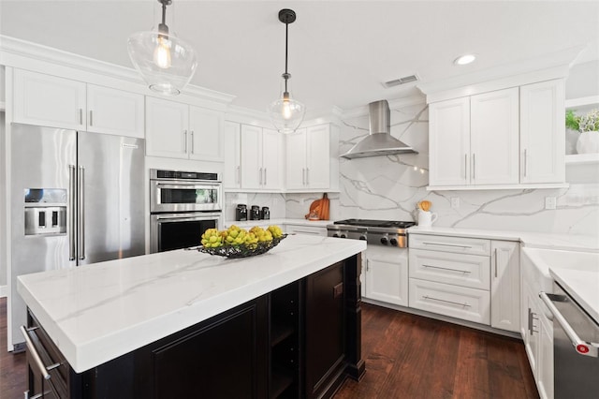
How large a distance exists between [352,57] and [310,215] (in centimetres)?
243

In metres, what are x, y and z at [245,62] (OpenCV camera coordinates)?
(-0.51, -1.30, 2.62)

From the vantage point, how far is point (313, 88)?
10.7 feet

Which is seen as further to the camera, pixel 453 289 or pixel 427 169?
pixel 427 169

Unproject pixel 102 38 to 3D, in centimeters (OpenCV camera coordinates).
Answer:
(-156, -127, 220)

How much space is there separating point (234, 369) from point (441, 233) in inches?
94.6

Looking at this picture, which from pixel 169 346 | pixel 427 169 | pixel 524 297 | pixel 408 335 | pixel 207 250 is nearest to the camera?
pixel 169 346

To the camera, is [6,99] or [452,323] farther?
[452,323]

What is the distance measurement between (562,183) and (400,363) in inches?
84.3

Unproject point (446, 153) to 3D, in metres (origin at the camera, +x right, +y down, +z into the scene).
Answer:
(1.61, -0.51, 3.04)

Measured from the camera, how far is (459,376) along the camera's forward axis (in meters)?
2.01

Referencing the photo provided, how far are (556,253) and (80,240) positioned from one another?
373 centimetres

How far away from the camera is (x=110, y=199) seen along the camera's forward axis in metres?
2.60

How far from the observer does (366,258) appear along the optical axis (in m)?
3.35

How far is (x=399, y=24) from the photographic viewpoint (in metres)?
2.04

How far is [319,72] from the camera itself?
9.27 feet

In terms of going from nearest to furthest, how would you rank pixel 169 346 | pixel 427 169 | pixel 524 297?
pixel 169 346, pixel 524 297, pixel 427 169

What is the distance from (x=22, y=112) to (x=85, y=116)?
1.34ft

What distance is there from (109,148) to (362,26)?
2.47 meters

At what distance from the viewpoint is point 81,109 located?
252cm

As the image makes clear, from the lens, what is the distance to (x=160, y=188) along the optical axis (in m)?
2.92

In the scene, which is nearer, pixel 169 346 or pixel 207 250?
pixel 169 346

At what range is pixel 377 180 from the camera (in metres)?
3.86
